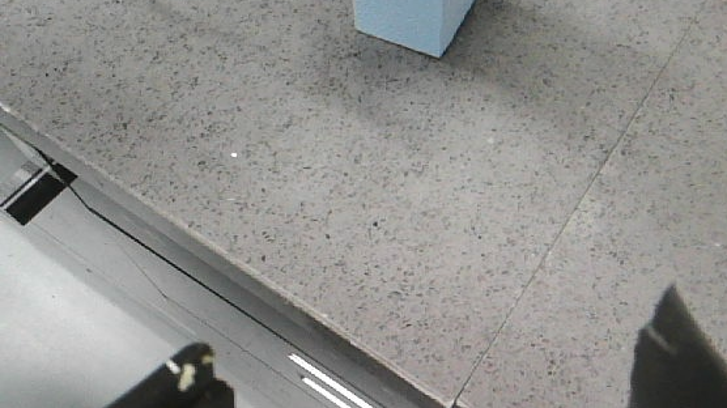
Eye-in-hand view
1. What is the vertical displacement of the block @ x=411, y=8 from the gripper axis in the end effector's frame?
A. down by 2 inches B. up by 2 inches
B.
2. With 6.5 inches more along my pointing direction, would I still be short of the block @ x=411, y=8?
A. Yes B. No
A.
